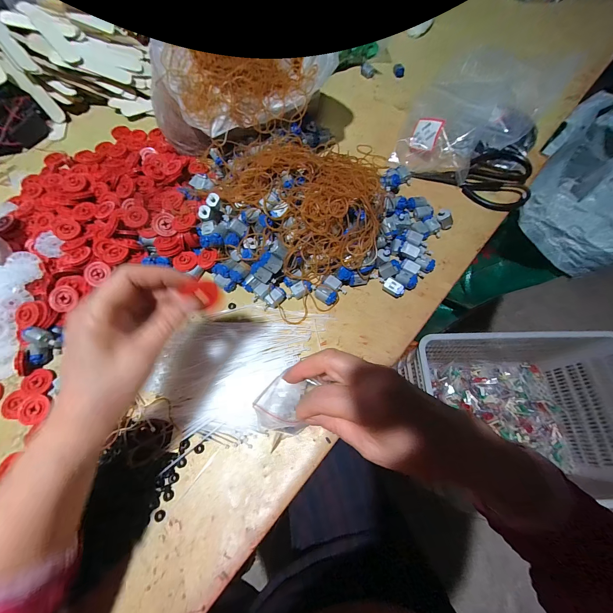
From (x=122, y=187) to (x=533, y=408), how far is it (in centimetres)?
128.4

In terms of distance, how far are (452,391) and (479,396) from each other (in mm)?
80

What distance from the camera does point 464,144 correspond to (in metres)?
0.42

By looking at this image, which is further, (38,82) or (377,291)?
(38,82)

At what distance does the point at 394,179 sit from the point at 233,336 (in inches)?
13.18

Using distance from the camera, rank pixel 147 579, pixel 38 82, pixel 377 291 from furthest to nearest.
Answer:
1. pixel 38 82
2. pixel 377 291
3. pixel 147 579

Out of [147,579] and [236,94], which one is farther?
[236,94]

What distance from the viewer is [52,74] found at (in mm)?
487

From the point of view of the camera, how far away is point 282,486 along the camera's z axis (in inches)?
11.57

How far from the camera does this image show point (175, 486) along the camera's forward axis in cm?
29.6

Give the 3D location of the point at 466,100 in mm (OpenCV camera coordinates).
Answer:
(253, -326, 443)

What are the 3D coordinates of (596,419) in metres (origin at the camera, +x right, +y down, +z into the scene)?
(0.929, 0.361, 0.896)

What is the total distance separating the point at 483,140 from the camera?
464mm

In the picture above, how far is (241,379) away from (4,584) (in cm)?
20.8

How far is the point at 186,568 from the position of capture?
0.27 m

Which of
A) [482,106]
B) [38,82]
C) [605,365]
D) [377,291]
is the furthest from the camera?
[605,365]

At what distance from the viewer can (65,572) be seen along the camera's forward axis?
198mm

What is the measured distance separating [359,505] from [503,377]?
32.70 inches

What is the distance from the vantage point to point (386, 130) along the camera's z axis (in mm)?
507

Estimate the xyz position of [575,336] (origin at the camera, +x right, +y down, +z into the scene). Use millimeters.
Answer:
(849, 95, 883)

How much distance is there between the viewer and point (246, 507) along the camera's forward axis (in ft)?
0.94

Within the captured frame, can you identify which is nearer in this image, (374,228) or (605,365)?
(374,228)

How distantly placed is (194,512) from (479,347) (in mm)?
981
